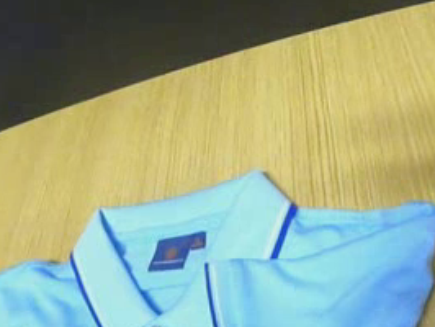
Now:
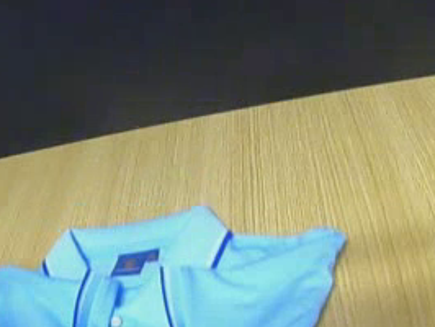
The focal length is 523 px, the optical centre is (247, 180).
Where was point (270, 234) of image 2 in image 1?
[347, 207]
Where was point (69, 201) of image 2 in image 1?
[102, 167]
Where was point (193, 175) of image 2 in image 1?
[246, 127]
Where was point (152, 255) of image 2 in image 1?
[198, 241]
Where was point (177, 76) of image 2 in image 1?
[211, 4]
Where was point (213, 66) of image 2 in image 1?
out of view
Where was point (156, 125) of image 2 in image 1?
[198, 64]
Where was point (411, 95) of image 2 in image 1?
out of view
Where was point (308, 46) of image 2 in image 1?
out of view
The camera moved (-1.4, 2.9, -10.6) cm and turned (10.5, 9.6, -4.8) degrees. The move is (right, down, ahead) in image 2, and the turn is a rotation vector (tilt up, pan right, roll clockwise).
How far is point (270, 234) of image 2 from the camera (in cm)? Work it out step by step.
In image 1: (347, 207)
Lens distortion: too large to triangulate
Estimated depth ≈ 41.3 cm
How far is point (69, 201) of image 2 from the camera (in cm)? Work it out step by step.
In image 1: (102, 167)
Lens distortion: too large to triangulate
Estimated depth ≈ 50.7 cm
